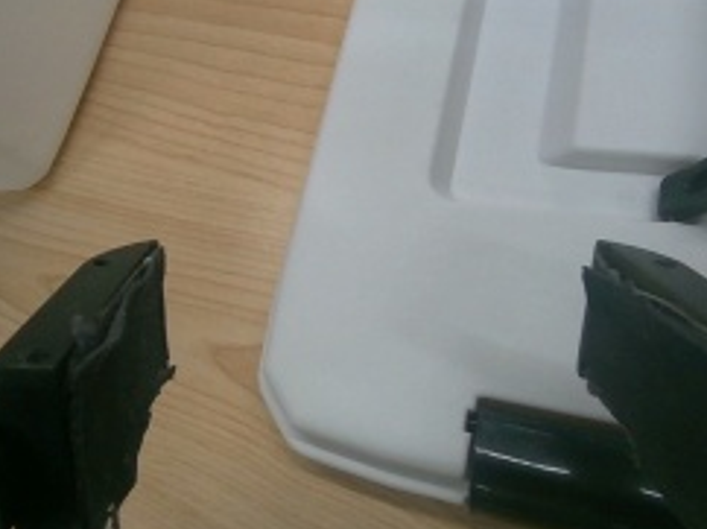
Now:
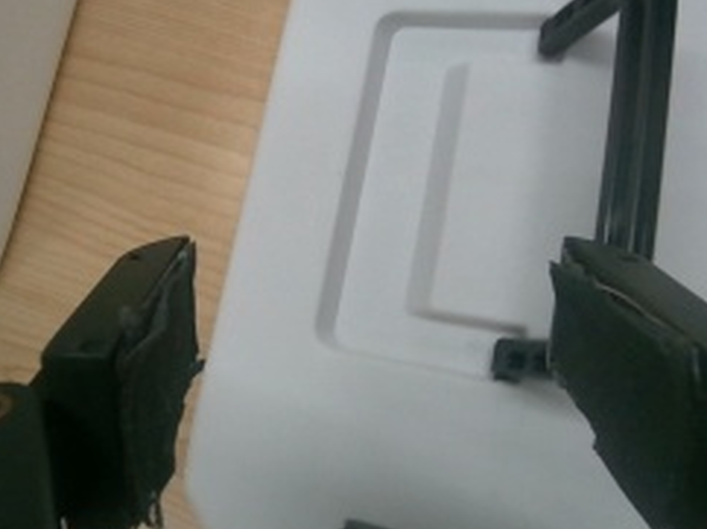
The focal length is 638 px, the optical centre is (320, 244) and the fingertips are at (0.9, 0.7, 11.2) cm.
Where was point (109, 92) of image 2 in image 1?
out of view
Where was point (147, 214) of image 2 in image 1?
[219, 110]
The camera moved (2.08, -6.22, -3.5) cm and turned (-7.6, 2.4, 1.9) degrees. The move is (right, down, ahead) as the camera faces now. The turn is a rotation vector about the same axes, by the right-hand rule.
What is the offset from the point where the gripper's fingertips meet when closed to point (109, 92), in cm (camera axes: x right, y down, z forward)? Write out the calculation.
Match in image 1: out of view, so can't triangulate
Depth by eye ≈ 26.4 cm
Right of the camera = (x - centre x) * depth / focal length = (109 - 320) * 26.4 / 638 = -8.7 cm
Down from the camera = (y - centre y) * depth / focal length = (92 - 244) * 26.4 / 638 = -6.3 cm
From the fingertips = (right, down, depth) - fingertips = (-8.7, -6.3, 26.4) - (0.9, 0.7, 11.2) = (-9.6, -7.0, 15.2) cm
Is that point where the fingertips would close? no
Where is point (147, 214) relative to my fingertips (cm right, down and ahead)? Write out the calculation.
Match in image 1: (219, 110)
Lens distortion: small
Without the rotation = (219, 110) rotated by (7.6, -2.4, -1.9) degrees = (181, 21)
Shift in y = 21 - 214 = -193 px
Pixels from centre = 21 - 244 = -223 px
Depth = (focal length * move down - pixels from centre * move ahead) / shift = (638 * (-6.22) - (-223) * (-3.5)) / (-193) = (-3968.36 - 780.5) / (-193) = -4748.86 / (-193) = 24.6 cm
Right of the camera = (x - centre x) * depth / focal length = (147 - 320) * 24.6 / 638 = -6.7 cm
Down from the camera = (y - centre y) * depth / focal length = (214 - 244) * 24.6 / 638 = -1.2 cm
From the fingertips = (right, down, depth) - fingertips = (-6.7, -1.2, 24.6) - (0.9, 0.7, 11.2) = (-7.6, -1.9, 13.4) cm
Is that point where the fingertips would close? no
